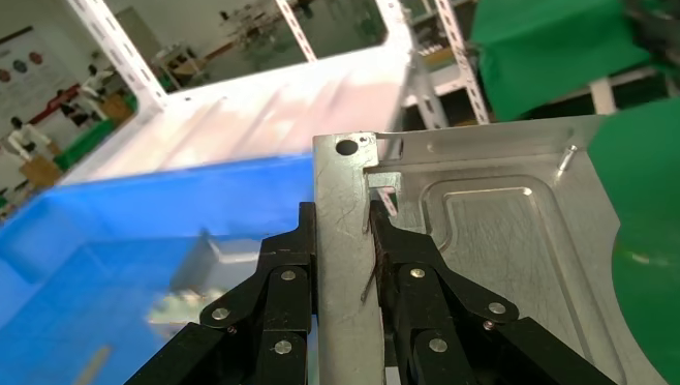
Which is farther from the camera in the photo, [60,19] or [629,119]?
[60,19]

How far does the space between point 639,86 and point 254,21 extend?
428.7 centimetres

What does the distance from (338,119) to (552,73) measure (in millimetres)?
1206

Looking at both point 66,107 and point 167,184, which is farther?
point 66,107

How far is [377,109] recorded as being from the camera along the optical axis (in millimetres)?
538

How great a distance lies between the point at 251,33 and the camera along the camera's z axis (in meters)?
5.40

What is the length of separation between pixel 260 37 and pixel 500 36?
14.479ft

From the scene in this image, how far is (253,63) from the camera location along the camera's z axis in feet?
18.14

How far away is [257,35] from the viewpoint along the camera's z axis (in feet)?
17.73

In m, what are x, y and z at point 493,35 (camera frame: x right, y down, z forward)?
(0.489, -0.502, 1.488)

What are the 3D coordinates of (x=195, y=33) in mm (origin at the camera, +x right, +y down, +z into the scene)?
(-1797, -1972, 5534)

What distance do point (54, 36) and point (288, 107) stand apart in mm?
6693

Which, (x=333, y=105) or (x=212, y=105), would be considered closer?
(x=333, y=105)

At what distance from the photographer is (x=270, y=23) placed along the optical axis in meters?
5.31

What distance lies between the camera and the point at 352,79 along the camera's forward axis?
64.1cm

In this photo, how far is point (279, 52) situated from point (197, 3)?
114.6cm

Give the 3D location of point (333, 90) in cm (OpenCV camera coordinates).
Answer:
(-1.0, -14.2, 63.3)

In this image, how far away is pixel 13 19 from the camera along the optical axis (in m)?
5.42

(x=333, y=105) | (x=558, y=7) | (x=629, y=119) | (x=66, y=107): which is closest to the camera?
(x=333, y=105)

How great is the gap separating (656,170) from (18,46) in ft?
22.31

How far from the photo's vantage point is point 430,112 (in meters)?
0.85

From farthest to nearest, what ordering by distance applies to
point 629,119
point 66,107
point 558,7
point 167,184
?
point 66,107
point 558,7
point 629,119
point 167,184

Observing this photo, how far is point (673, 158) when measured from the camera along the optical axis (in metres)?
0.65
